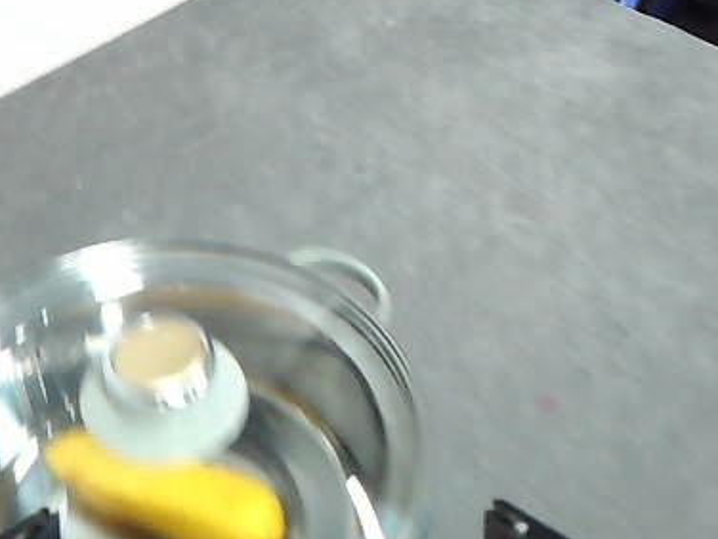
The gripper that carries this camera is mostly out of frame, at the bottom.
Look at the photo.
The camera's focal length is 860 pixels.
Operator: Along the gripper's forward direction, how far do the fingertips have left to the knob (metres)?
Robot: 0.203
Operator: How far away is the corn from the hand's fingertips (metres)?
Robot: 0.301
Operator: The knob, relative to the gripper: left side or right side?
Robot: left
